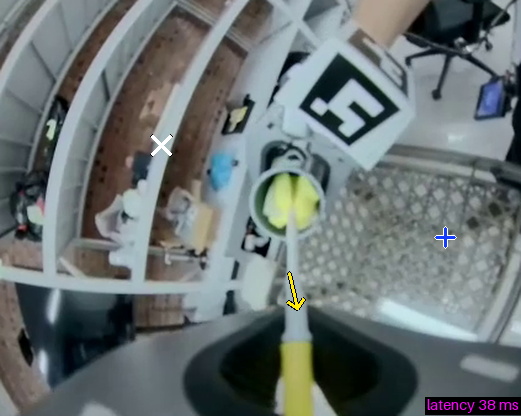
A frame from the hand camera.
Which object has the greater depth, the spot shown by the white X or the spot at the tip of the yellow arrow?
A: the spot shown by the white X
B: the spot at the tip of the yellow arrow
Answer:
A: the spot shown by the white X
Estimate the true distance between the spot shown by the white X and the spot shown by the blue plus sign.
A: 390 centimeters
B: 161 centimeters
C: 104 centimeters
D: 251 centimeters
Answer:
C: 104 centimeters
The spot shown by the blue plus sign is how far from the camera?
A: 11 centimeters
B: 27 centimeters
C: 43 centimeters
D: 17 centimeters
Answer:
B: 27 centimeters
